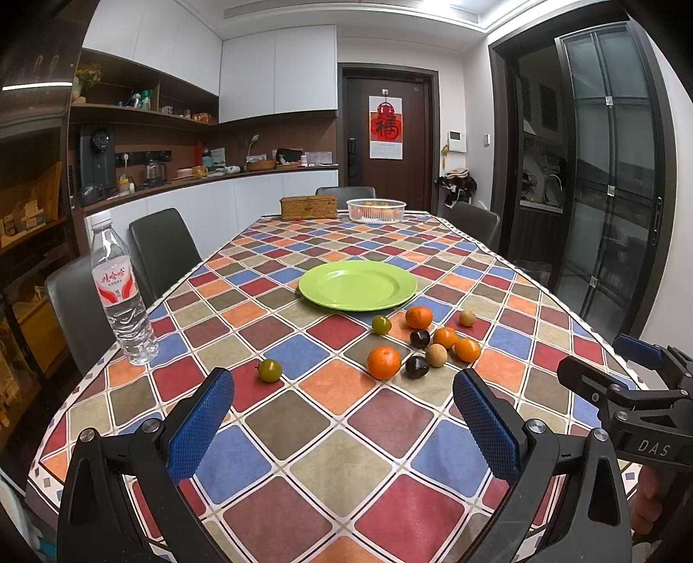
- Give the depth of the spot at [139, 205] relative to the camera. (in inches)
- 35.2 in
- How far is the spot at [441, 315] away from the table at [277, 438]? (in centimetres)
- 32.0 cm
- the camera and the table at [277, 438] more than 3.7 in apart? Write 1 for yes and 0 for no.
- 1
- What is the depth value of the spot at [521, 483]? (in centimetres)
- 4.2 cm
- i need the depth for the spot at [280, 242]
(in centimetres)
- 83.4 cm
